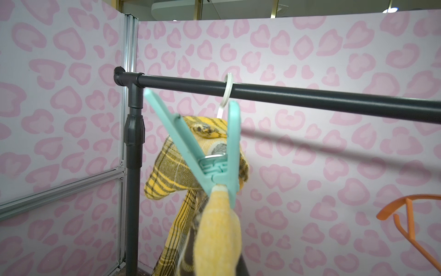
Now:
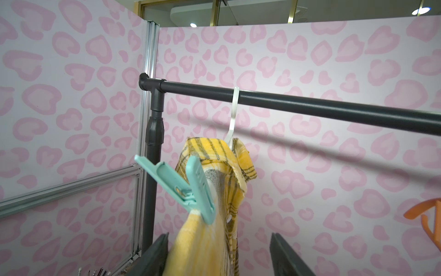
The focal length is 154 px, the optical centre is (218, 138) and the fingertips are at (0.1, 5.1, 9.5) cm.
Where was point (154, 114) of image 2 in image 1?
[133, 111]
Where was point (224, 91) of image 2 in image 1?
[209, 84]
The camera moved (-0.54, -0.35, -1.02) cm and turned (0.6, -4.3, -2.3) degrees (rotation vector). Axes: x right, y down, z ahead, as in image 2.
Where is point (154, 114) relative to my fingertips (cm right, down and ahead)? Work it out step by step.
Match in image 1: (133, 111)
Lens distortion: small
Corrected for the turn = (133, 111) rotated by (-0.6, 4.3, 2.3) degrees = (149, 111)
Shift in x = 149 - 154 = -5 px, too small to triangulate
Depth ≈ 29.0 cm
Right of the camera ≈ -12.0 cm
Down from the camera ≈ -4.2 cm
Offset = (right, down, depth) - fingertips = (-12.0, -4.2, 29.0) - (0.1, 5.1, 9.5) = (-12.1, -9.3, 19.5) cm
Between the fingers? no
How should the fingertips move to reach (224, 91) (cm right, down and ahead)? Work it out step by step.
Match in image 1: (209, 84)
Lens distortion: small
Corrected for the turn = (209, 84) rotated by (-0.6, 4.3, 2.3) degrees = (223, 86)
Shift in y = 86 - 91 = -5 px, too small to triangulate
Depth ≈ 22.2 cm
Right of the camera ≈ 0.7 cm
Down from the camera ≈ -6.3 cm
Offset = (right, down, depth) - fingertips = (0.7, -6.3, 22.2) - (0.1, 5.1, 9.5) = (0.6, -11.4, 12.7) cm
Between the fingers? no
